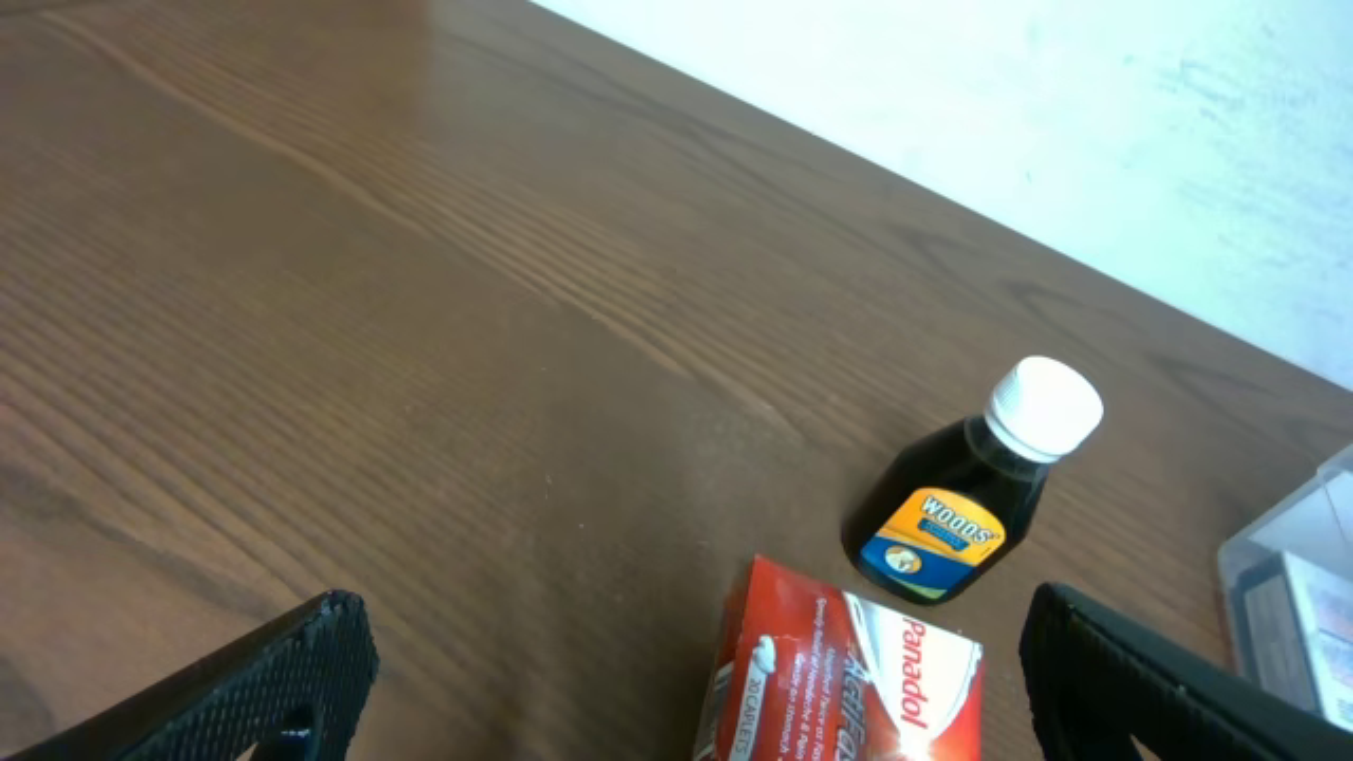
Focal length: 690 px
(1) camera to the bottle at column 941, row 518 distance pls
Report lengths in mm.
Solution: Estimated at 247 mm.
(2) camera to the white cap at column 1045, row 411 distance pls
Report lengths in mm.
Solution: Estimated at 213 mm.
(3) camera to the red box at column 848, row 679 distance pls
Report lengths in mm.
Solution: Estimated at 214 mm.
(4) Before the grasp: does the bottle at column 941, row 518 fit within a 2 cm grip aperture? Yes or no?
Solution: no
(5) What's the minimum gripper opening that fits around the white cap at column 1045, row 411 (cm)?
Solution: That'd be about 3.4 cm.
